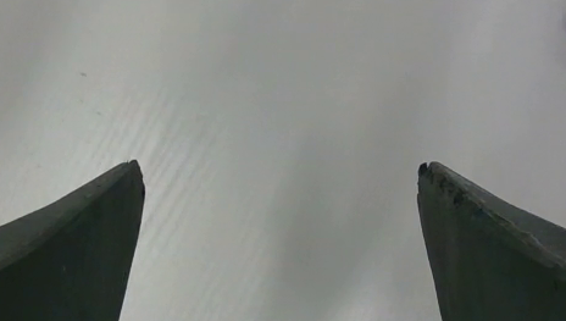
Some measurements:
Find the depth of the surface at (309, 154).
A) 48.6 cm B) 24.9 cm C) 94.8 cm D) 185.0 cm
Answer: B)
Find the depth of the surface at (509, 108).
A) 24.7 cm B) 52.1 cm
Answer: A)
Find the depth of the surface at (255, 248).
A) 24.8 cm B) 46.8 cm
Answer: A)
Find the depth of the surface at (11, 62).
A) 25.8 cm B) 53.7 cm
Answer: A)
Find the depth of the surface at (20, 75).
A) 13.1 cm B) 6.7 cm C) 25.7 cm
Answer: C)
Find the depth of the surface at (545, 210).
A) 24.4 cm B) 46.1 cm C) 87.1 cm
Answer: A)
